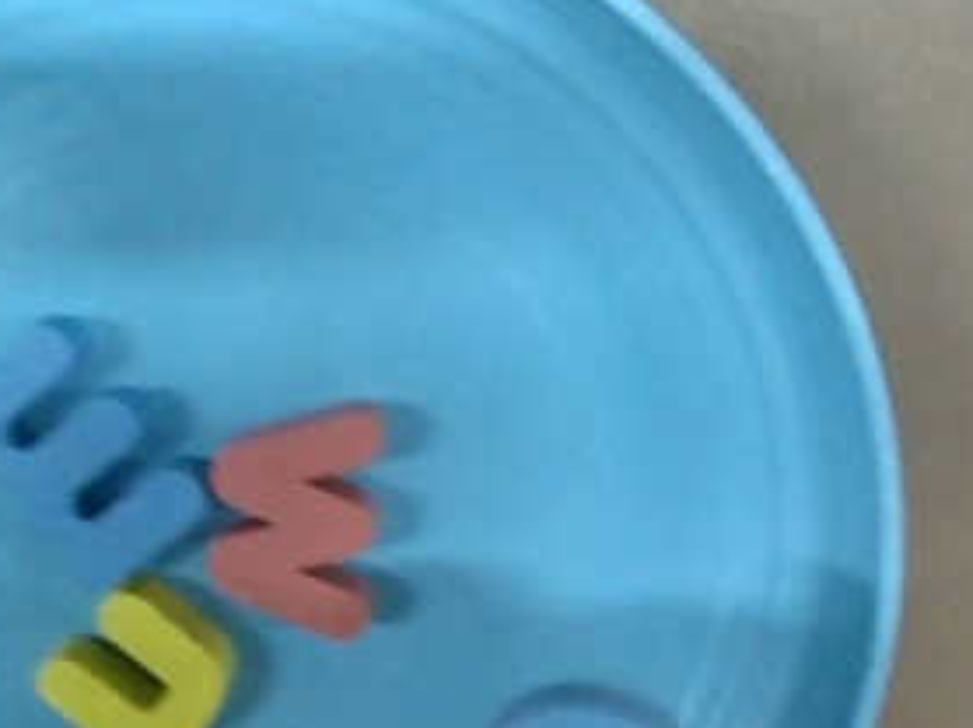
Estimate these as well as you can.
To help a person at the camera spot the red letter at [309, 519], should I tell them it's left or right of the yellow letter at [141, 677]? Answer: right
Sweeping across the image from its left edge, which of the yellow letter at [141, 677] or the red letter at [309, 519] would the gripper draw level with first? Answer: the yellow letter
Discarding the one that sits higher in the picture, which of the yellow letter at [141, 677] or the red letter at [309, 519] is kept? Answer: the yellow letter
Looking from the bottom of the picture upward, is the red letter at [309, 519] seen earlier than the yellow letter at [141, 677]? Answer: no
